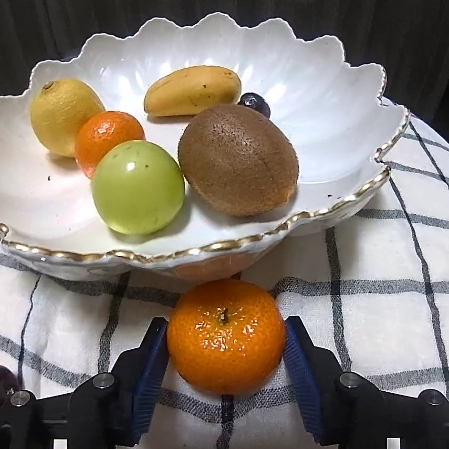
Q1. Which vertical line of a 3x3 composition grid lies farther from the lemon: left or right?
A1. right

Q2. Suppose one were moved onto the camera's line of sight to the other, both keeping their distances. Which of the lemon or the tangerine at (225, 336) would do the blocking?
A2. the tangerine

Q3. Would a student be correct in claiming the camera is closer to the yellow mango than to the tangerine at (225, 336)?
A3. no

Q4. If the kiwi started tipping sideways toward the green fruit at (138, 188), which side of the kiwi, left or right as the camera sees it, would need a brace?
A4. left

Q5. Is the sign of range_to(the yellow mango) minus range_to(the green fruit at (138, 188)) negative or positive?
A5. positive

Q6. Shove the lemon toward the yellow mango: does it go right or left in this picture?
A6. right

